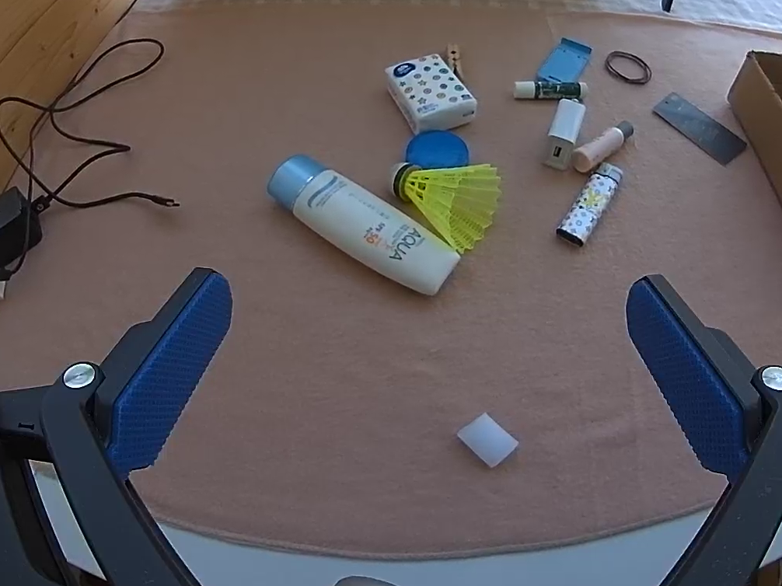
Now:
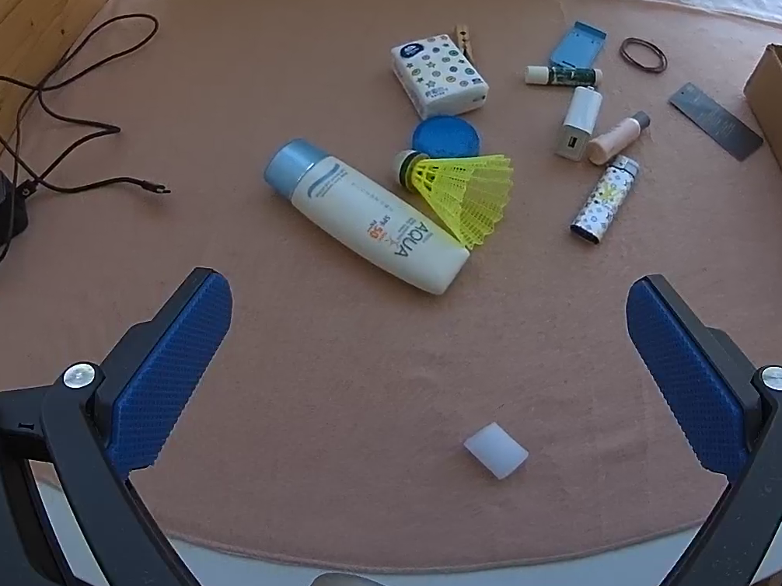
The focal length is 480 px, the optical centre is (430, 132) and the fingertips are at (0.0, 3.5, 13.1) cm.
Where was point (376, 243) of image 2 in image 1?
[372, 248]
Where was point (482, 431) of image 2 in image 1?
[474, 422]
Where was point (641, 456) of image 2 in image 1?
[633, 444]
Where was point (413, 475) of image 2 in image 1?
[416, 461]
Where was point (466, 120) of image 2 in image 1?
[456, 134]
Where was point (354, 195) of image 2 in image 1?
[351, 204]
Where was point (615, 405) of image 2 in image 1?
[606, 396]
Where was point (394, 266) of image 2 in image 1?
[389, 269]
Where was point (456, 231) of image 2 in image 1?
[447, 237]
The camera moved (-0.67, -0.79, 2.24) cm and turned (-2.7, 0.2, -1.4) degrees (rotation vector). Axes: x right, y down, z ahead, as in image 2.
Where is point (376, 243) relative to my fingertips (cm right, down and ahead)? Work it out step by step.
Same point in image 1: (372, 248)
Lens distortion: small
Corrected for the turn = (372, 248) rotated by (2.7, -0.2, 1.4) degrees = (368, 223)
Parallax in y = 223 - 243 = -20 px
Pixels from centre = 223 - 132 = 91 px
Depth = (focal length × move down - pixels from centre × move ahead) / parallax = (480 × (-0.79) - 91 × 2.24) / (-20) = (-379.2 - 203.84) / (-20) = -583.04 / (-20) = 29.2 cm
Right of the camera ≈ -3.3 cm
Down from the camera ≈ 6.9 cm
Offset = (right, down, depth) - fingertips = (-3.3, 6.9, 29.2) - (0.0, 3.5, 13.1) = (-3.3, 3.4, 16.1) cm
Would closing now pinch that exact spot? no
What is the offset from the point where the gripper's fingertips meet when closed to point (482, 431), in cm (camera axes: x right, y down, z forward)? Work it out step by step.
Same point in image 1: (474, 422)
Lens distortion: too large to triangulate
Estimated depth ≈ 22.6 cm
Right of the camera ≈ 2.8 cm
Down from the camera ≈ 16.5 cm
Offset = (right, down, depth) - fingertips = (2.8, 16.5, 22.6) - (0.0, 3.5, 13.1) = (2.8, 13.0, 9.5) cm
Would closing now pinch that exact spot? no
